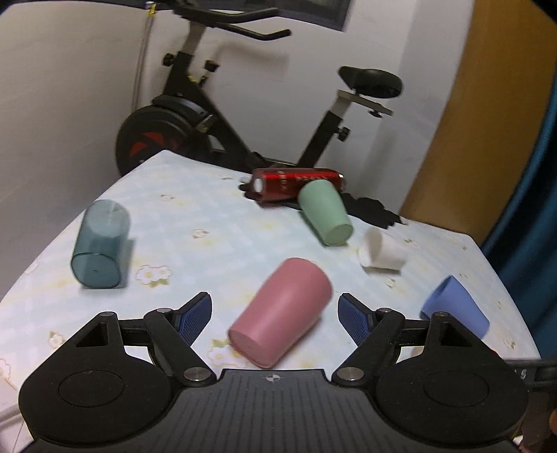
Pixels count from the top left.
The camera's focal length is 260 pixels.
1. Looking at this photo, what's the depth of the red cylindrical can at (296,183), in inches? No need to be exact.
18 in.
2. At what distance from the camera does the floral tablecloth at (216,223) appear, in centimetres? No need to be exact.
40 cm.
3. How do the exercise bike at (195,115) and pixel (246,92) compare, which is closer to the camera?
The exercise bike at (195,115).
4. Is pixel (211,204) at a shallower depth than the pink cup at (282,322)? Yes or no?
No.
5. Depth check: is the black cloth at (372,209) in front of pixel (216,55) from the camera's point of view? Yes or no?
Yes.
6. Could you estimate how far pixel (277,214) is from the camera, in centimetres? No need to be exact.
45 cm.
